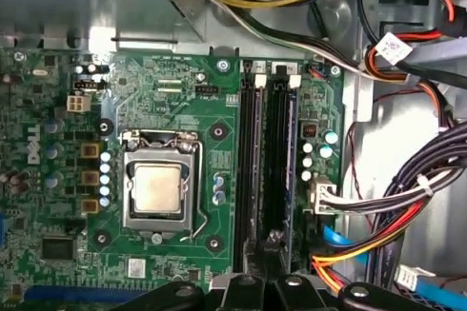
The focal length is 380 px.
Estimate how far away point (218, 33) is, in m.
0.255
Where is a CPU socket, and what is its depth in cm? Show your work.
Location: (163, 160)
Opposite edges: (162, 131), (162, 231)
Span in pixels = 231 - 131 = 100 px
Actual span ≈ 6.5 cm
Depth = focal length · actual span / span in pixels = 380 · 6.5 / 100 = 24.7 cm
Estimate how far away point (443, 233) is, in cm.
27.1
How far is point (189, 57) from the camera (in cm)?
24.6
